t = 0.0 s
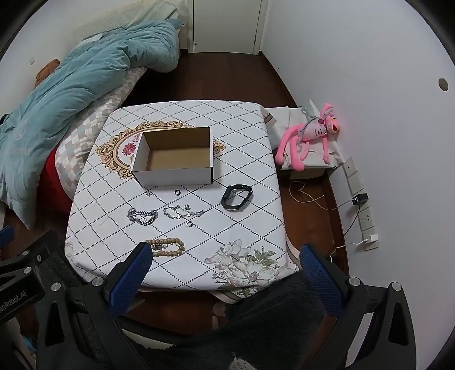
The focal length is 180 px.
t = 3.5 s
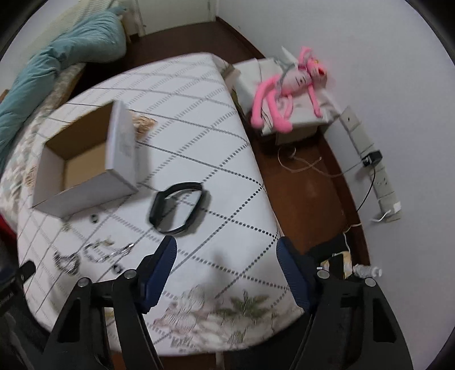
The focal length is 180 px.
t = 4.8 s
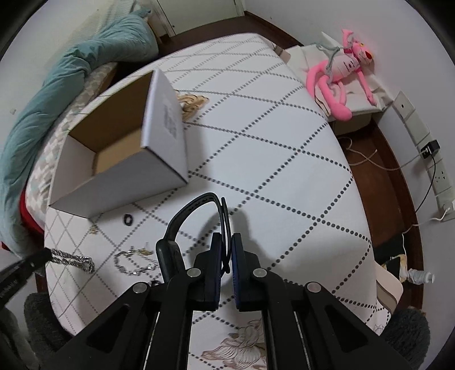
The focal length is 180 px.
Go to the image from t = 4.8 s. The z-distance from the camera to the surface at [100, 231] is 0.185 m.
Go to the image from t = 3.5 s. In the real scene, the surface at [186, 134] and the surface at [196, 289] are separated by 0.211 m, point to point.
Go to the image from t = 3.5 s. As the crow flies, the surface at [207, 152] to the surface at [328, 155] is 0.674 m.
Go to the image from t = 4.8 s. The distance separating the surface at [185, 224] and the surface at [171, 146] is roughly 0.073 m.
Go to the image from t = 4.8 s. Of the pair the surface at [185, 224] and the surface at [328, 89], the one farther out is the surface at [328, 89].
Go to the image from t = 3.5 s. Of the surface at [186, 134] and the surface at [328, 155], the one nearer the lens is the surface at [186, 134].
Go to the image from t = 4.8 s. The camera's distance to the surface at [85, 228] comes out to 0.194 m.
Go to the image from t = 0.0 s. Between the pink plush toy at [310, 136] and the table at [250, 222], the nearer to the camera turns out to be the table.
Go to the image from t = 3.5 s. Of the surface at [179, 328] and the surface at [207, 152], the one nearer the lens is the surface at [179, 328].
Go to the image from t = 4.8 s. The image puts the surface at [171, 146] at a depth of 0.147 m.
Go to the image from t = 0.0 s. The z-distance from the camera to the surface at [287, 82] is 1.269 m.
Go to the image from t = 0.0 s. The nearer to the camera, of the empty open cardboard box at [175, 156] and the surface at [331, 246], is the empty open cardboard box at [175, 156].
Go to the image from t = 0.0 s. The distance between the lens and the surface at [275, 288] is 0.312 m.
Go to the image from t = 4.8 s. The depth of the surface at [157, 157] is 0.119 m.
